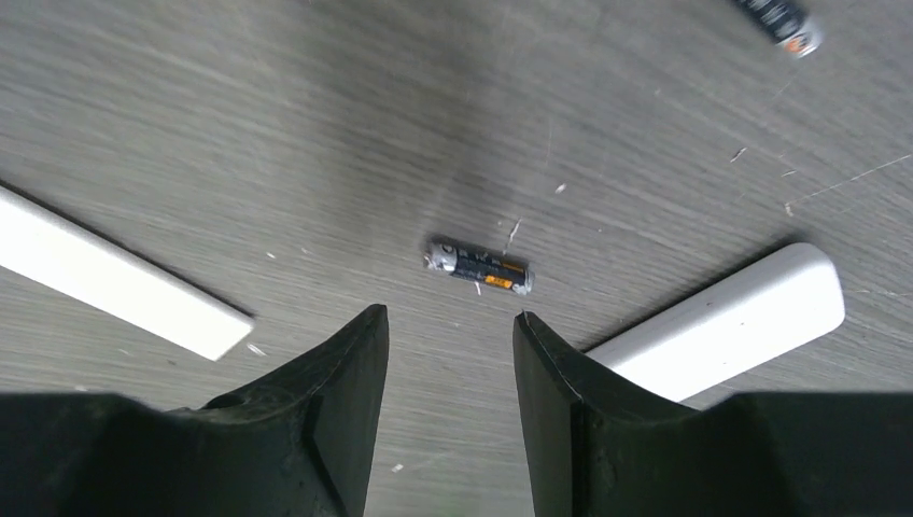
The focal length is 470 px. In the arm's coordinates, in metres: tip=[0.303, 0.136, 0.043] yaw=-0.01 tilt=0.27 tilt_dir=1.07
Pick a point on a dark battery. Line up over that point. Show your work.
Dark battery: pixel (474, 264)
Spot straight below the gripper: (443, 271)
Gap right in the image ≈ 0.012 m
Gap up in the image ≈ 0.001 m
Image right, in the arm's axes = (cos(yaw), sin(yaw)) = (cos(-0.01), sin(-0.01)) = (1.000, -0.010)
Image up, in the arm's axes = (-sin(yaw), cos(yaw)) = (0.010, 1.000)
Move = gap right × image right + gap up × image up = 0.012 × (1.000, -0.010) + 0.001 × (0.010, 1.000) = (0.012, 0.001) m
New position = tip + move = (0.303, 0.136) + (0.012, 0.001) = (0.315, 0.137) m
Length of the move = √(0.012² + 0.001²) = 0.012 m
Already lined up (within 0.02 m)? 0.012 < 0.02, so yes
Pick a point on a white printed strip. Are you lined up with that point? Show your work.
White printed strip: pixel (52, 252)
Spot straight below the gripper: (443, 271)
Gap right in the image ≈ -0.126 m
Gap up in the image ≈ 0.015 m
Image right, in the arm's axes = (cos(yaw), sin(yaw)) = (cos(-0.01), sin(-0.01)) = (1.000, -0.010)
Image up, in the arm's axes = (-sin(yaw), cos(yaw)) = (0.010, 1.000)
Move = gap right × image right + gap up × image up = -0.126 × (1.000, -0.010) + 0.015 × (0.010, 1.000) = (-0.126, 0.016) m
New position = tip + move = (0.303, 0.136) + (-0.126, 0.016) = (0.177, 0.152) m
Length of the move = √((-0.126)² + 0.016²) = 0.127 m
Lined up (within 0.02 m)? 0.127 ≥ 0.02, so no
